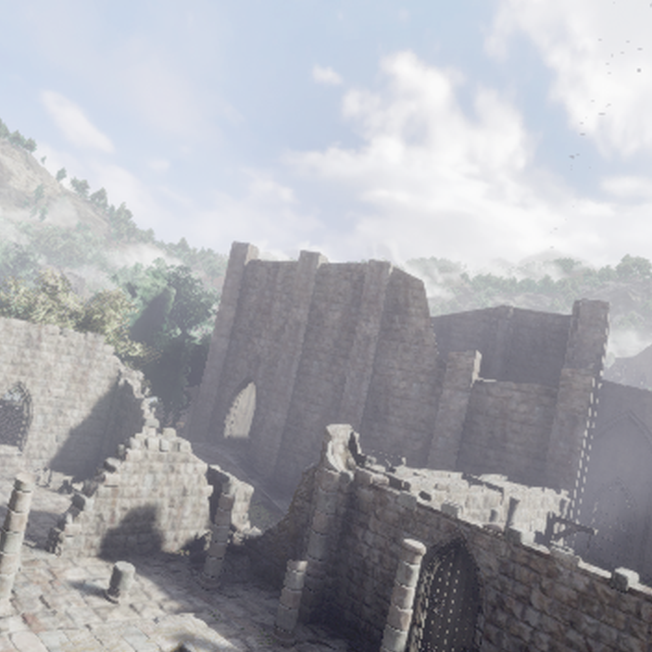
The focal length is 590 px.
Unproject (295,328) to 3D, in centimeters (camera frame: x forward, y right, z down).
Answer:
(3382, -191, 17)

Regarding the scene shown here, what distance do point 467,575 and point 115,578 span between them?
9819mm

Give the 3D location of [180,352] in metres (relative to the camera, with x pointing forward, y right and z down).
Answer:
(38.56, -9.78, 1.82)

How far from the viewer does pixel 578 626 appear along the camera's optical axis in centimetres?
1502

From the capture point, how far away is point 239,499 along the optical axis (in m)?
23.5

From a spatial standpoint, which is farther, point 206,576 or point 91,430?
point 91,430

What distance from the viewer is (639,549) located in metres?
35.0

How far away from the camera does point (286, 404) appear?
3334 cm

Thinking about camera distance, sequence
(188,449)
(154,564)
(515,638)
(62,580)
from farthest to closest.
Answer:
(188,449)
(154,564)
(62,580)
(515,638)

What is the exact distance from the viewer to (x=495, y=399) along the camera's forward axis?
96.2ft

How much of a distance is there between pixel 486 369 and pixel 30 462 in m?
26.8

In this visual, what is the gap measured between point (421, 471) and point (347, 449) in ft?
10.5

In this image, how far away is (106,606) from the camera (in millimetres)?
16319

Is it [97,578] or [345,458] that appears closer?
[97,578]

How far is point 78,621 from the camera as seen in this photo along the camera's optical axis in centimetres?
1510

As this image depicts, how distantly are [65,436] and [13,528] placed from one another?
14.4 m

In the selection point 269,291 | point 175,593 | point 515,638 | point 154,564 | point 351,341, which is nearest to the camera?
point 515,638

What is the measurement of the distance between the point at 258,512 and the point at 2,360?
548 inches

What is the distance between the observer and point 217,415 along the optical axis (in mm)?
35537

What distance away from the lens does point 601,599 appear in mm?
14870

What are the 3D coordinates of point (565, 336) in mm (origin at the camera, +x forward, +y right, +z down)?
(37458, 14067, 572)

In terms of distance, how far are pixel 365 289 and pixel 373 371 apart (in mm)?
4378

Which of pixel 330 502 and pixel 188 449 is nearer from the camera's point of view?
pixel 330 502
